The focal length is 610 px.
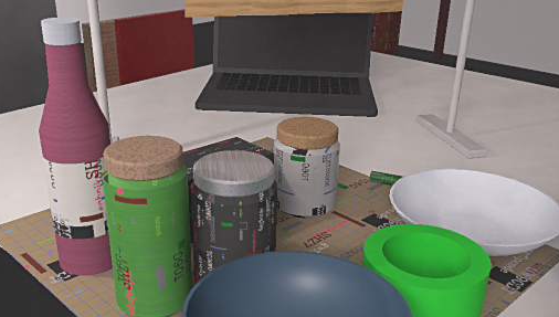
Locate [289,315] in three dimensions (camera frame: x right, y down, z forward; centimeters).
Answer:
(0.9, 13.2, 50.6)

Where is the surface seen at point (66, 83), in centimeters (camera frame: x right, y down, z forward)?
(-17.8, -6.3, 51.0)

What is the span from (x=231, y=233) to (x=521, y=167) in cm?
49.9

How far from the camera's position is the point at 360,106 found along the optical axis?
1.028 metres

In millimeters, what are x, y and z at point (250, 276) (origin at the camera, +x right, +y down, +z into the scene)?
(-25, 100, 509)

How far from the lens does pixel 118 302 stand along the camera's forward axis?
51.1 cm

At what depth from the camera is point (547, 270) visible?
1.961ft

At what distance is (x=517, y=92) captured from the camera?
1.172m

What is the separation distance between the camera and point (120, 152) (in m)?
0.468

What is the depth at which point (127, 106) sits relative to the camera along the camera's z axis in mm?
1037

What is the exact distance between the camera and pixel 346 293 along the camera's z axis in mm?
505

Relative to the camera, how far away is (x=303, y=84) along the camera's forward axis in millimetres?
1140

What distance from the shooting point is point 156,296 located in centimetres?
49.3
